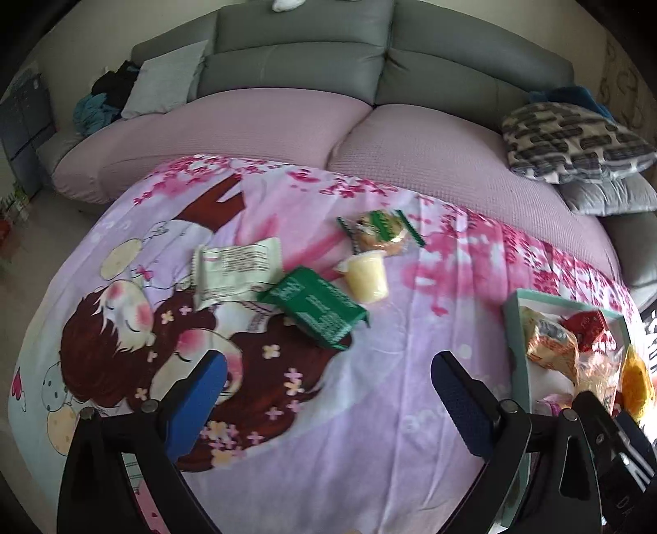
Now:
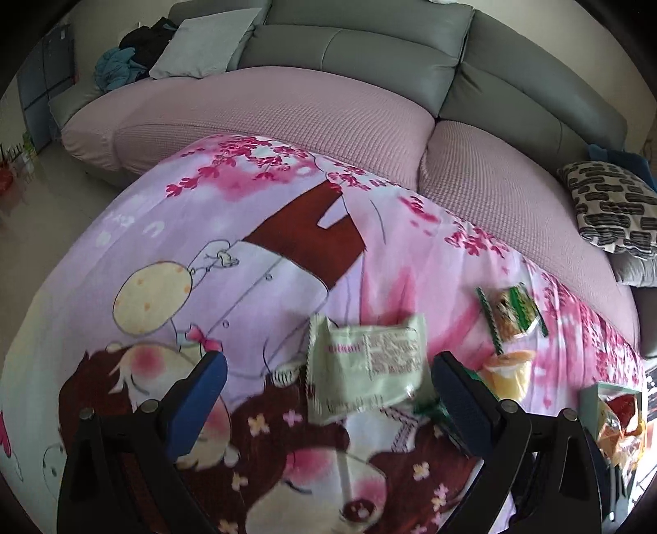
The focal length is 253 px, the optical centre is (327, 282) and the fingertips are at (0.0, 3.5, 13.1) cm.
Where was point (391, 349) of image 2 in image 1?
[241, 257]
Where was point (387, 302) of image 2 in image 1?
[253, 236]
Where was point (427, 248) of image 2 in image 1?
[298, 199]
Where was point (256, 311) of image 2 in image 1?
[173, 252]
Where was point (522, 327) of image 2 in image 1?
[382, 239]
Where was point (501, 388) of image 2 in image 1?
[356, 291]
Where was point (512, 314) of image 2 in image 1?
[370, 230]
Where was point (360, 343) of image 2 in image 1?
[221, 256]
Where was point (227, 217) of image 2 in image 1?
[166, 209]
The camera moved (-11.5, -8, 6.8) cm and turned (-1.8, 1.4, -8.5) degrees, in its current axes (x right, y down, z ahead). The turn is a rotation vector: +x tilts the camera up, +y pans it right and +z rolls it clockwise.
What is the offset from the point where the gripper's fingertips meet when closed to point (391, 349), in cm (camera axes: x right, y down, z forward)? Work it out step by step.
Match in image 1: (241, 257)
Lens distortion: small
Corrected for the turn = (241, 257) rotated by (1.8, -1.4, 8.5) degrees = (239, 236)
Disparity in x = 239 - 391 = -152 px
Pixels from centre = 239 - 327 = -88 px
Depth = (focal length × move right - pixels from centre × move ahead) / disparity = (253 × (-11.5) - (-88) × 6.8) / (-152) = (-2909.5 - (-598.4)) / (-152) = -2311.1 / (-152) = 15.2 cm
Right of the camera ≈ 4.0 cm
Down from the camera ≈ 4.2 cm
Offset = (right, down, depth) - fingertips = (4.0, 4.2, 15.2) - (0.0, 3.5, 13.1) = (4.0, 0.7, 2.1) cm
Between the fingers? no
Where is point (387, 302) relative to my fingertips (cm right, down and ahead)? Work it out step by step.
Match in image 1: (253, 236)
Lens distortion: small
Corrected for the turn = (253, 236) rotated by (1.8, -1.4, 8.5) degrees = (254, 216)
Disparity in x = 254 - 387 = -133 px
Pixels from centre = 254 - 327 = -73 px
Depth = (focal length × move right - pixels from centre × move ahead) / disparity = (253 × (-11.5) - (-73) × 6.8) / (-133) = (-2909.5 - (-496.4)) / (-133) = -2413.1 / (-133) = 18.1 cm
Right of the camera = (x - centre x) × depth / focal length = (387 - 327) × 18.1 / 253 = 4.3 cm
Down from the camera = (y - centre y) × depth / focal length = (302 - 282) × 18.1 / 253 = 1.4 cm
Offset = (right, down, depth) - fingertips = (4.3, 1.4, 18.1) - (0.0, 3.5, 13.1) = (4.3, -2.1, 5.0) cm
Between the fingers? no
